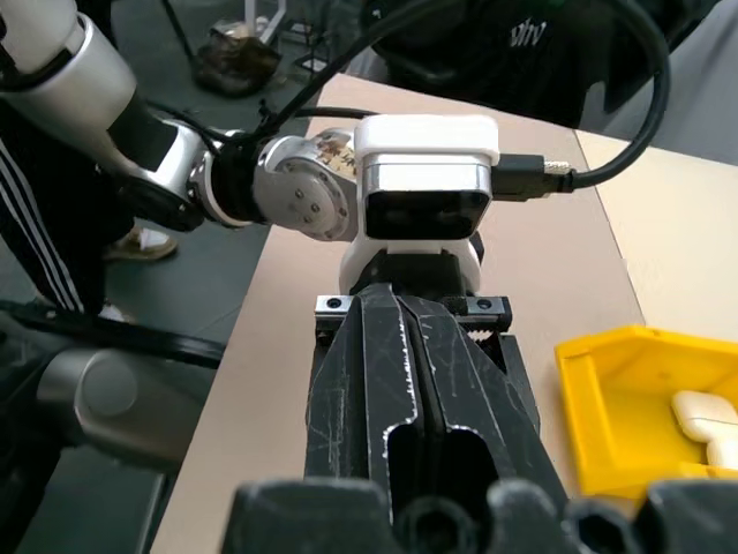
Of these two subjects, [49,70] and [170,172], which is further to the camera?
[170,172]

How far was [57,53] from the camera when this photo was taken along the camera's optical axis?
0.773 feet

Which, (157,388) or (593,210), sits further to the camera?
(593,210)

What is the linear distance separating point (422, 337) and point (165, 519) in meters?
0.27

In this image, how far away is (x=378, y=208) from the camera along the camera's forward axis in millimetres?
150

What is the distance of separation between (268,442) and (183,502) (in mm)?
62

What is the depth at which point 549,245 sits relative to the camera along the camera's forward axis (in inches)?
19.78

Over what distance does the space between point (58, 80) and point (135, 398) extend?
0.952 ft

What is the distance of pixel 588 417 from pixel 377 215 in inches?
10.24

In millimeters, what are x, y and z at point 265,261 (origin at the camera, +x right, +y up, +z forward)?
(-88, 14, 415)

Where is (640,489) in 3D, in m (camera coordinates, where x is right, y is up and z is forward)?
(0.182, -0.140, 0.294)

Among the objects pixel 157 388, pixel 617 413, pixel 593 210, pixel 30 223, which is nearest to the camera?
pixel 617 413

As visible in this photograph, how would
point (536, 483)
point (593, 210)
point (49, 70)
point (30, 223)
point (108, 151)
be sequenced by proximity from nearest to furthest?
point (536, 483)
point (49, 70)
point (108, 151)
point (593, 210)
point (30, 223)

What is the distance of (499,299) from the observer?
0.538 ft

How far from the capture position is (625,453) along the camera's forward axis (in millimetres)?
346

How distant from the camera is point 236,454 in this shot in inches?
11.99

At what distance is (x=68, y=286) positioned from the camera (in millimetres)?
838

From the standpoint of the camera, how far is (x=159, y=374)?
460 mm

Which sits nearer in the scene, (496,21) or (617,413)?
(617,413)

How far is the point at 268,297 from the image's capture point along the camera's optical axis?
0.39m

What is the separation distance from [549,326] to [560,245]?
5.06 inches

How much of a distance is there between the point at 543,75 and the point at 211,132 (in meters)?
0.82

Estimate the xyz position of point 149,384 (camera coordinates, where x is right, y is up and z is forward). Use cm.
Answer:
(-20.6, -10.5, 43.8)
